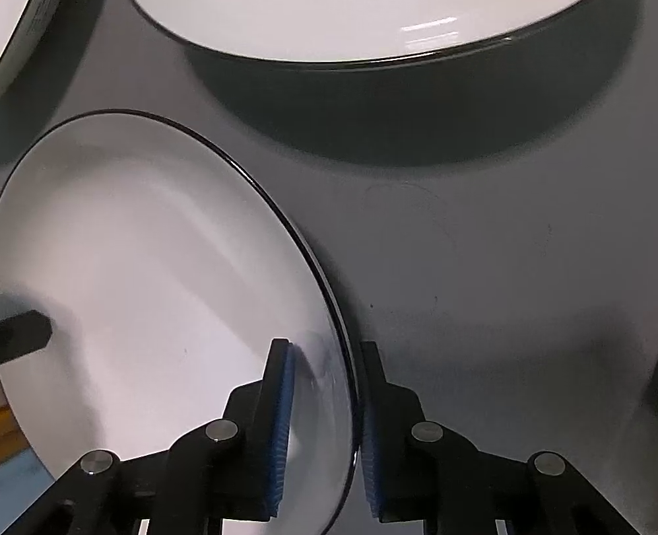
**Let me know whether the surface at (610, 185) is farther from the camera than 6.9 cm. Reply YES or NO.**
YES.

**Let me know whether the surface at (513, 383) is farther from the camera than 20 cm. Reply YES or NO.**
NO.

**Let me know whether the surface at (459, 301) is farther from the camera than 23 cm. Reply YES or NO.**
NO.

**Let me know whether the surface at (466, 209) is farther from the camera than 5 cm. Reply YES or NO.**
YES.

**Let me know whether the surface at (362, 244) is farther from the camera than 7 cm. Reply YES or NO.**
YES.

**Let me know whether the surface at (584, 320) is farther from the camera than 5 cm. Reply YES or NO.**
YES.

